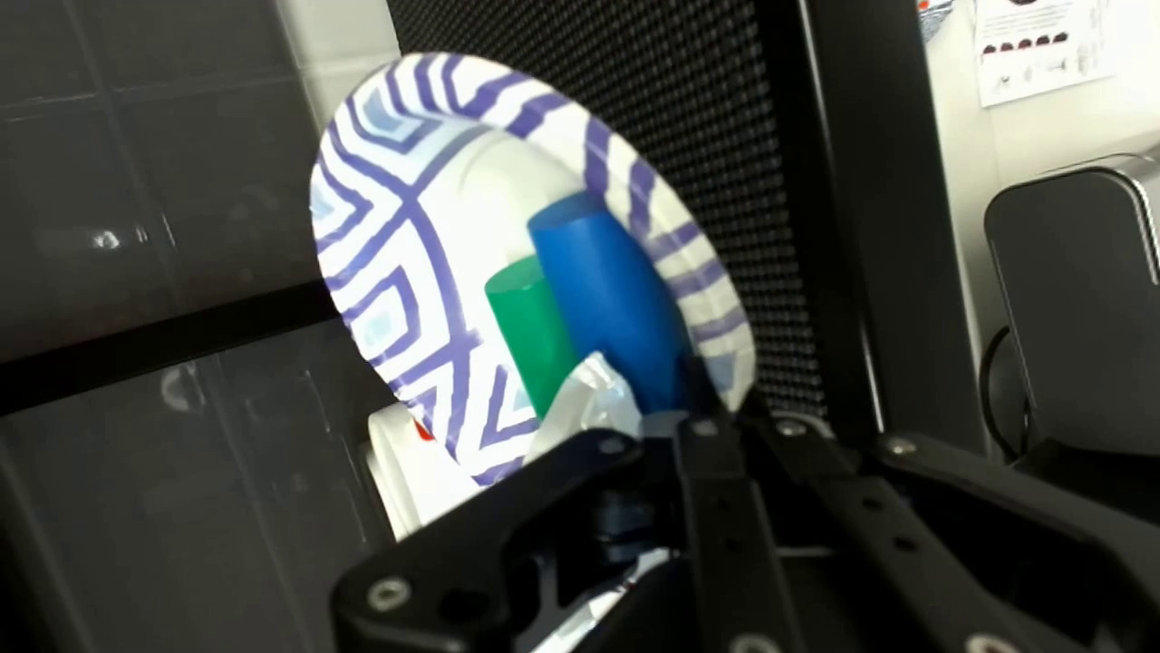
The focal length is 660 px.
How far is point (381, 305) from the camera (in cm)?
21.7
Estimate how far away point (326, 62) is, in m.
0.421
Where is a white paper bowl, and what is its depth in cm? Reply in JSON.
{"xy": [390, 245], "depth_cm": 20.4}
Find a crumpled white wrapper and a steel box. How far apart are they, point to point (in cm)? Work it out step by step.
Crumpled white wrapper: pixel (594, 400), depth ~ 15.5 cm
Steel box: pixel (1074, 299), depth ~ 54.4 cm
Difference across the image ~ 40.1 cm
Depth difference = 54.4 - 15.5 = 38.9 cm
Total distance = sqrt(difference across the image**2 + depth difference**2) = sqrt(40.1**2 + 38.9**2) = 55.9 cm
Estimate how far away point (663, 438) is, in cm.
13.3
